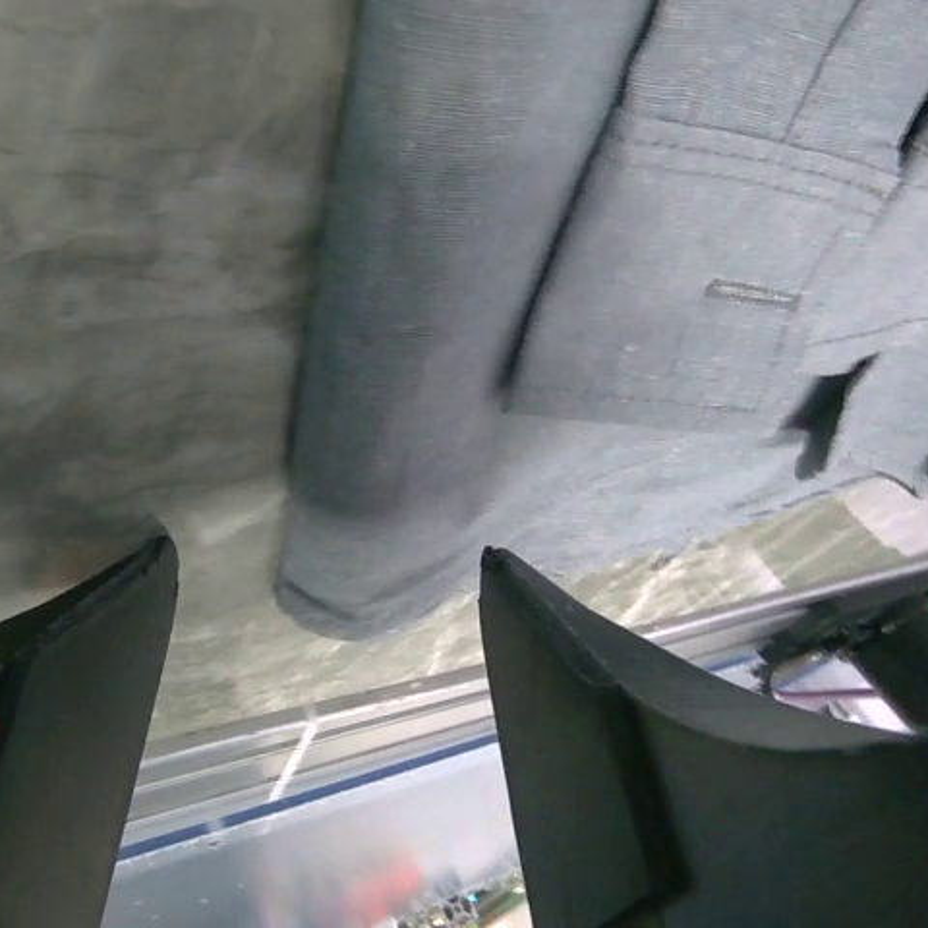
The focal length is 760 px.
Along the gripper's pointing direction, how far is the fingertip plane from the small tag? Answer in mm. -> ~27mm
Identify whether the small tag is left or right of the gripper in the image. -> right
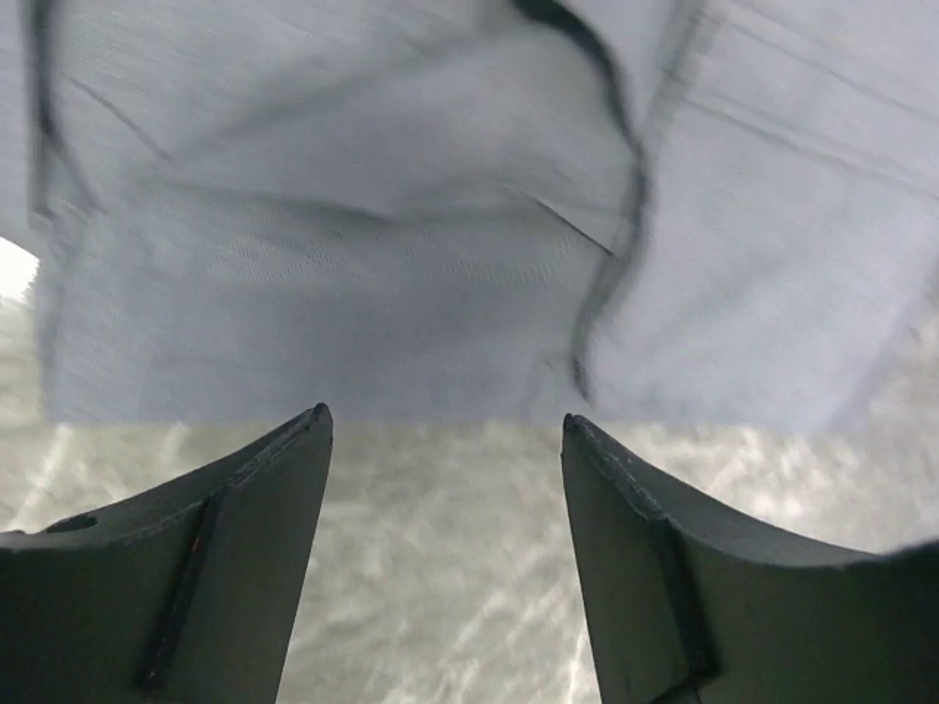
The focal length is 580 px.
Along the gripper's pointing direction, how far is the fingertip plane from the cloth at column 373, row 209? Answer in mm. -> ~77mm
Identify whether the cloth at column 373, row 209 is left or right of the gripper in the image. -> left
